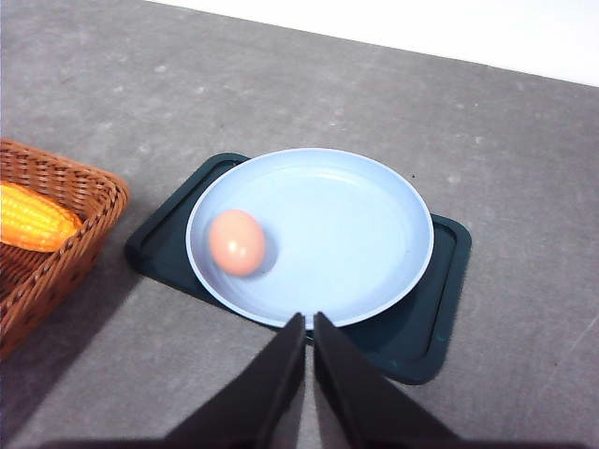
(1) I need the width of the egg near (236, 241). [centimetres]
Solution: Approx. 4.3 cm.
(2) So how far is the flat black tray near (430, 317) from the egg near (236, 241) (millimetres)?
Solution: Approx. 158 mm.
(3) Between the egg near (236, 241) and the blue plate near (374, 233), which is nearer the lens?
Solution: The egg.
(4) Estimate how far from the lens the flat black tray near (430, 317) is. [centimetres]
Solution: Approx. 32.2 cm.
